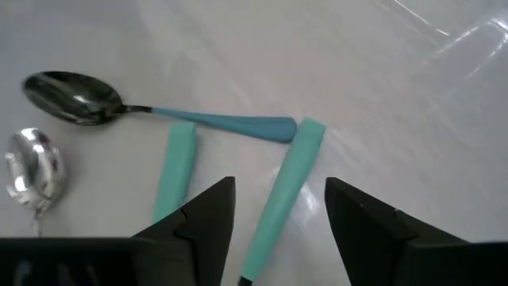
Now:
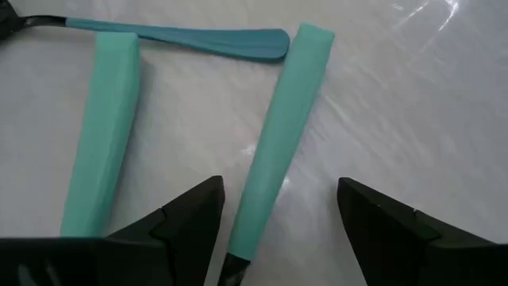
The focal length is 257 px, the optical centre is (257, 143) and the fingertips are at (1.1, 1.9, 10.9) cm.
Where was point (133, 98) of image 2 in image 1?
[190, 164]
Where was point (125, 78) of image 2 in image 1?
[186, 153]
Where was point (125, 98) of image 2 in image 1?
[186, 163]
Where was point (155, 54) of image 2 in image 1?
[204, 130]
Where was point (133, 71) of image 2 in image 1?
[190, 147]
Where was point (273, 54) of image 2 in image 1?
[284, 137]
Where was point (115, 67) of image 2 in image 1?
[181, 147]
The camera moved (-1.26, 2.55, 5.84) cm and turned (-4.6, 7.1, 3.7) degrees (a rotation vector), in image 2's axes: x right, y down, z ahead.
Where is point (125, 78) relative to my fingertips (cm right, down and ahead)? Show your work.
In image 1: (186, 153)
Lens distortion: small
With the camera's turn undone = (186, 153) rotated by (4.6, -7.1, -3.7) degrees = (151, 138)
Disparity in y = 138 - 78 = 60 px
Pixels from centre = 138 - 143 = -5 px
Depth = (focal length * move down - pixels from centre * move ahead) / disparity = (257 * 2.55 - (-5) * 5.84) / 60 = (655.35 - (-29.2)) / 60 = 684.55 / 60 = 11.4 cm
Right of the camera = (x - centre x) * depth / focal length = (125 - 257) * 11.4 / 257 = -5.9 cm
Down from the camera = (y - centre y) * depth / focal length = (78 - 143) * 11.4 / 257 = -2.9 cm
From the fingertips = (right, down, depth) - fingertips = (-5.9, -2.9, 11.4) - (1.1, 1.9, 10.9) = (-7.0, -4.8, 0.5) cm
Is that point where the fingertips would close? no
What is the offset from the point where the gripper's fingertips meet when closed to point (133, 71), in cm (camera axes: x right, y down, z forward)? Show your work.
In image 1: (190, 147)
Lens distortion: small
With the camera's turn undone = (190, 147) rotated by (4.6, -7.1, -3.7) degrees = (154, 132)
Disparity in y = 132 - 71 = 61 px
Pixels from centre = 132 - 143 = -11 px
Depth = (focal length * move down - pixels from centre * move ahead) / disparity = (257 * 2.55 - (-11) * 5.84) / 61 = (655.35 - (-64.24)) / 61 = 719.59 / 61 = 11.8 cm
Right of the camera = (x - centre x) * depth / focal length = (133 - 257) * 11.8 / 257 = -5.7 cm
Down from the camera = (y - centre y) * depth / focal length = (71 - 143) * 11.8 / 257 = -3.3 cm
From the fingertips = (right, down, depth) - fingertips = (-5.7, -3.3, 11.8) - (1.1, 1.9, 10.9) = (-6.8, -5.2, 0.9) cm
Is that point where the fingertips would close? no
